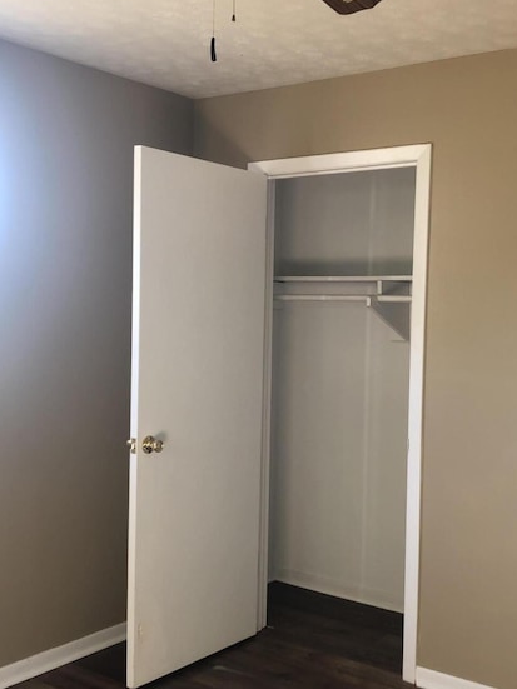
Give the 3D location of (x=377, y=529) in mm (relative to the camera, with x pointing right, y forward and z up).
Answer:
(607, 4304, -946)

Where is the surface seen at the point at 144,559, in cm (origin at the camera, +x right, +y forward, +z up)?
(-43, 323, -82)

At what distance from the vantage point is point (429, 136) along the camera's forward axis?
334 centimetres

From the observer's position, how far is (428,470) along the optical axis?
131 inches

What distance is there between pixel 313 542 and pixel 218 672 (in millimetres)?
1235

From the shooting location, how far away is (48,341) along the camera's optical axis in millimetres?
3404

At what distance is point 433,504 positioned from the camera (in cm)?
332

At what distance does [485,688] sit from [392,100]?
2327mm

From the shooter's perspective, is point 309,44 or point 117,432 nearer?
point 309,44

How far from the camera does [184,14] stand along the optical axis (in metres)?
2.81

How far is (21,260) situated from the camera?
3.30m

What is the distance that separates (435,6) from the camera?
2707 millimetres

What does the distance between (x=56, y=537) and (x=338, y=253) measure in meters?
2.01

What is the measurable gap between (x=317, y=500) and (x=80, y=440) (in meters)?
1.50

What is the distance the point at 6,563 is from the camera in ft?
10.7

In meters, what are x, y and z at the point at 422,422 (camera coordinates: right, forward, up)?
(0.65, 3.35, -0.31)

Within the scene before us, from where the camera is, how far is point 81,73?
3.49 metres

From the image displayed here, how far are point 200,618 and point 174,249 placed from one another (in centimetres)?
151

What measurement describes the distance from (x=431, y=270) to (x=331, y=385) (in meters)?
1.27
